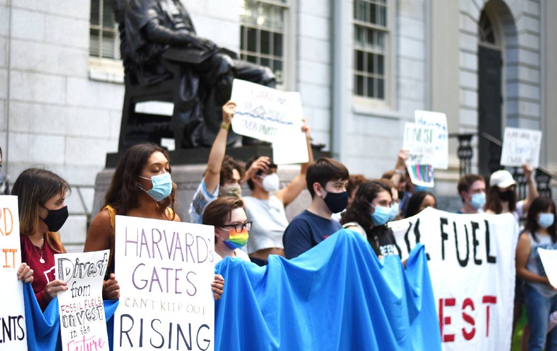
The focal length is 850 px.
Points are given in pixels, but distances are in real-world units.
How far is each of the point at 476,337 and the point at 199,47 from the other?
12.8 feet

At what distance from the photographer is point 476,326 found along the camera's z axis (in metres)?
6.57

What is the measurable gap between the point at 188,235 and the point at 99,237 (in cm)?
48

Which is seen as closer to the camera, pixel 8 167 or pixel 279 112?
pixel 279 112

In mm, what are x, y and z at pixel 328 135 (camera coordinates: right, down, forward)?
(834, -671, 14255)

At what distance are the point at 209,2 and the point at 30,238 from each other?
28.9 ft

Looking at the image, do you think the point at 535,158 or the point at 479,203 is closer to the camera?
the point at 479,203

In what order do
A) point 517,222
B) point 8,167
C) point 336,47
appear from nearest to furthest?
point 517,222
point 8,167
point 336,47

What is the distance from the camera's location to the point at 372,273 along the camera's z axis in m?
5.37

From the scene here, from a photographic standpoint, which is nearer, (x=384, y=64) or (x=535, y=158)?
(x=535, y=158)

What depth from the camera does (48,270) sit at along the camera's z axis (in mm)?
3985

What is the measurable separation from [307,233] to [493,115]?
13.5m

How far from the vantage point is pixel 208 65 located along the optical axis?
839 centimetres

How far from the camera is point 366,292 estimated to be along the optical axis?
532 cm

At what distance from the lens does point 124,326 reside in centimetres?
398

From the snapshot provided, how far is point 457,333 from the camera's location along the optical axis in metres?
6.40

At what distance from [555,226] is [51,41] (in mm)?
6350

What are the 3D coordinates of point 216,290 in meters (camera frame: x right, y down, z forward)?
(-0.32, 0.58, 4.33)

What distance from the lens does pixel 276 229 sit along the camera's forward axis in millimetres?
6590

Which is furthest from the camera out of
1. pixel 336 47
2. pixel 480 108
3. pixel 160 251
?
pixel 480 108

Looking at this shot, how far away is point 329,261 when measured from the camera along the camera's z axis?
203 inches

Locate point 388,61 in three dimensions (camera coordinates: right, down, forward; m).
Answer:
(2.02, -2.09, 15.53)

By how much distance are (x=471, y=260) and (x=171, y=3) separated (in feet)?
13.8
